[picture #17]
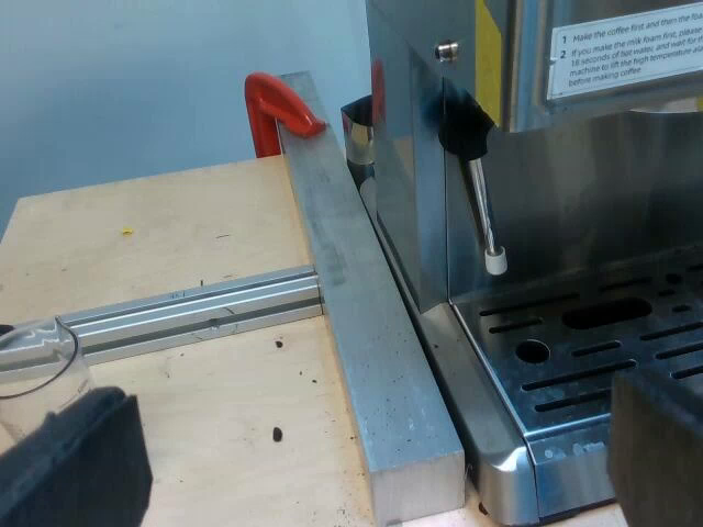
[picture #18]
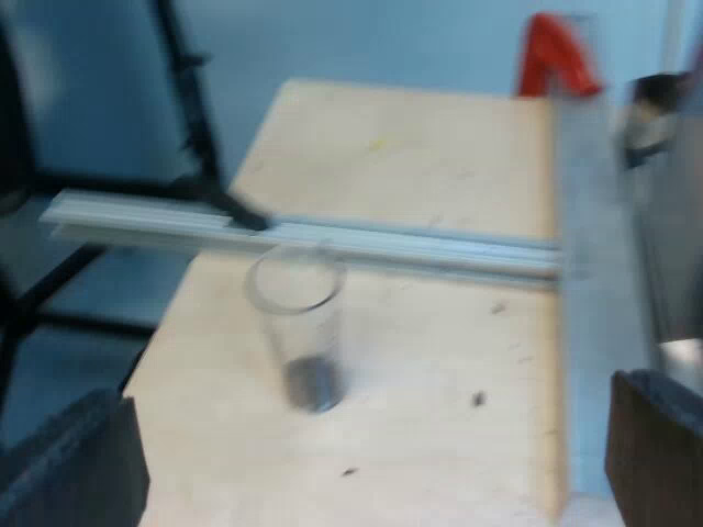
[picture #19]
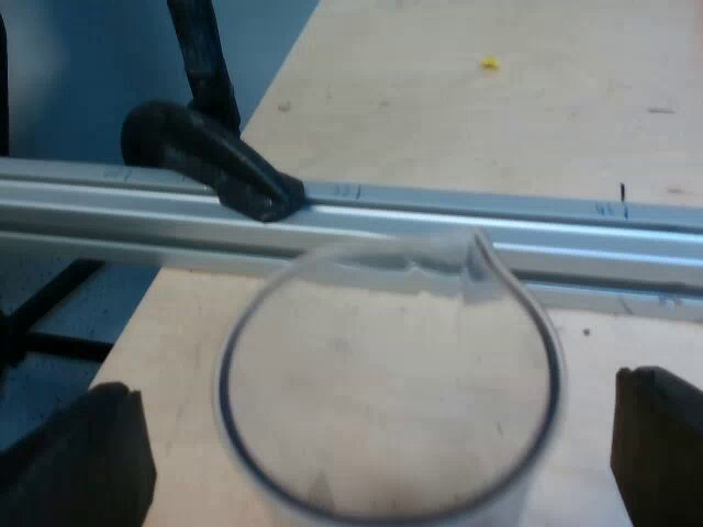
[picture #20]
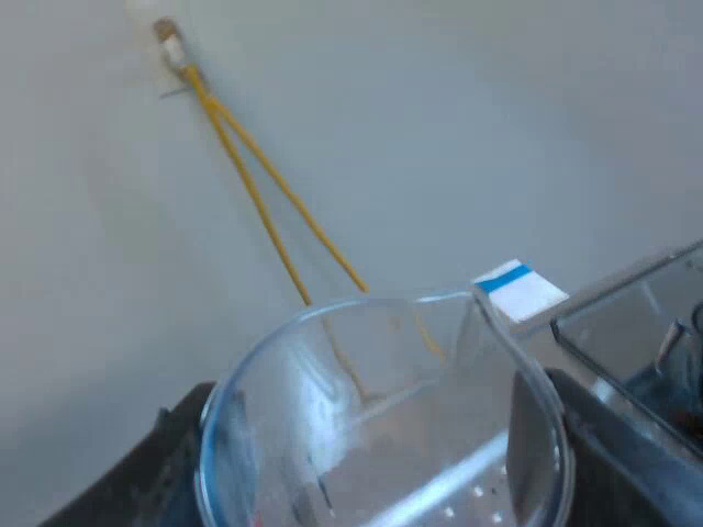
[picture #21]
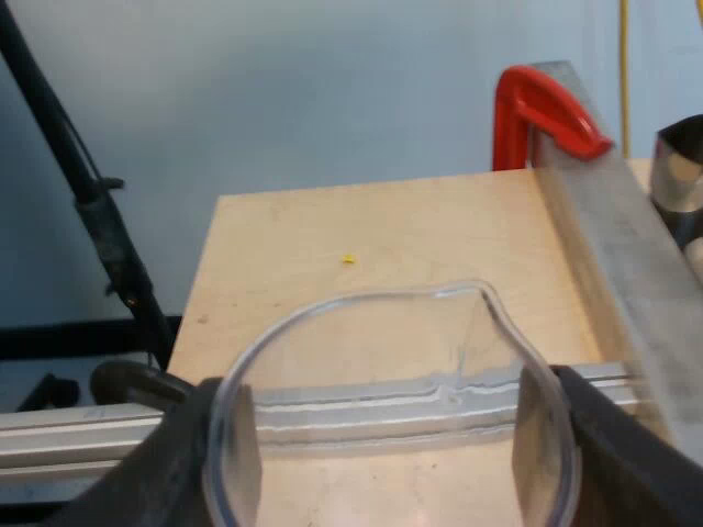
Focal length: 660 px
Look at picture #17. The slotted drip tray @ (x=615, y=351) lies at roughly 0.378 m from the camera.
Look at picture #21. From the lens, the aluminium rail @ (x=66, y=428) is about 0.381 m away.
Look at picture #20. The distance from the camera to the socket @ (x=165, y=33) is 0.891 m.
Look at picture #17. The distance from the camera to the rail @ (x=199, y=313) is 0.483 m.
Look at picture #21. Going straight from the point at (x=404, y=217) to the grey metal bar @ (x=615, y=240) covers 0.178 m.
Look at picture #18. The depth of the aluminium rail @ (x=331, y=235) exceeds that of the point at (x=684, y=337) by 0.115 m.
